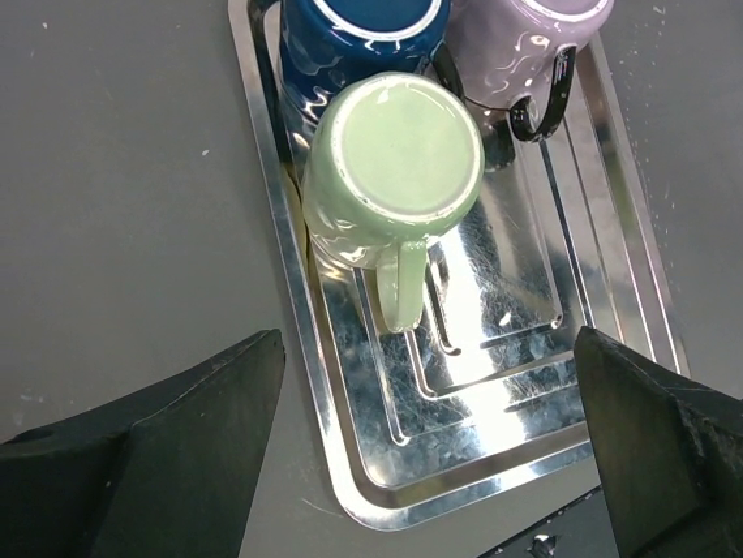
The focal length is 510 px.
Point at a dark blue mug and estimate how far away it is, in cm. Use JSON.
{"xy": [357, 21], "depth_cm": 24.0}
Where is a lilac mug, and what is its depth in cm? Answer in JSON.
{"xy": [523, 18], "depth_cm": 27.1}
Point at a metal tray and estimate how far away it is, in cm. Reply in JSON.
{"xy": [445, 413], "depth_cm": 31.5}
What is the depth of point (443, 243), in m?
0.33
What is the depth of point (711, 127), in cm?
41.2
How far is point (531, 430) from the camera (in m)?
0.33
